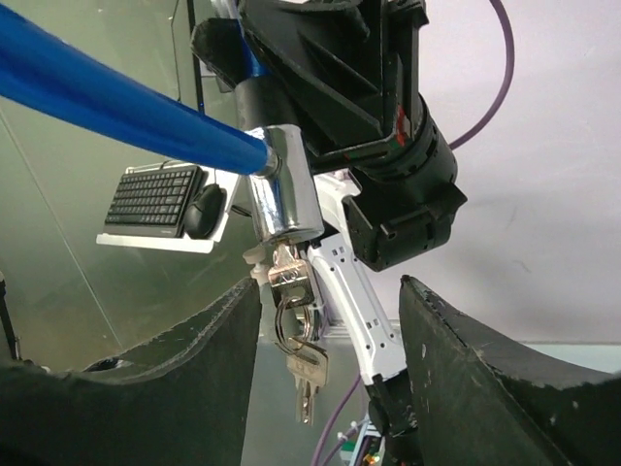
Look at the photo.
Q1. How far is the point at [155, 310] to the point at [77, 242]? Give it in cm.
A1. 37.5 cm

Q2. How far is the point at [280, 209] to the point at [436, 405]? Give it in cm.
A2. 7.6 cm

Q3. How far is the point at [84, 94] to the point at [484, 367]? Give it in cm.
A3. 7.9 cm

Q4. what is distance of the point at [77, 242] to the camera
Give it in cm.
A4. 149.7 cm

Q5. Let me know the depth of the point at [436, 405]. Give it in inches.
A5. 3.5 in

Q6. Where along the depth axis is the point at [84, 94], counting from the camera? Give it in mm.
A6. 70 mm

